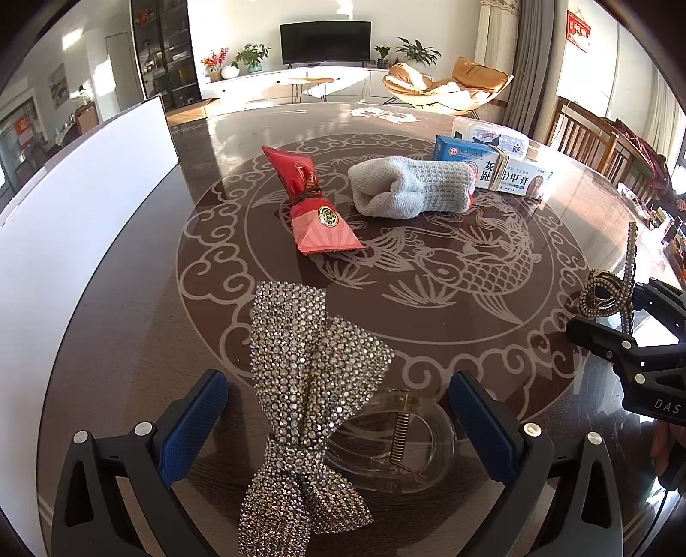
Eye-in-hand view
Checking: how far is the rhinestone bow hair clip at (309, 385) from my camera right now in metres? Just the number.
0.075

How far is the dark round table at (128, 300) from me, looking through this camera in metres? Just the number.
0.141

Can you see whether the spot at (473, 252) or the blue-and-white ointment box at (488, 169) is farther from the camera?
blue-and-white ointment box at (488, 169)

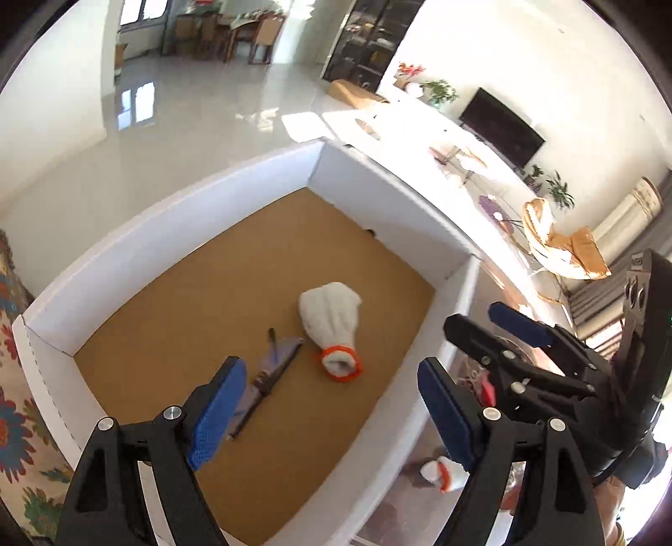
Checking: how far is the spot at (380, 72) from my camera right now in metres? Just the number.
2.083

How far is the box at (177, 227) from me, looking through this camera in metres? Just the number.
0.243

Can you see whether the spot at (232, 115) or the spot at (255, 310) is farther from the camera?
spot at (232, 115)

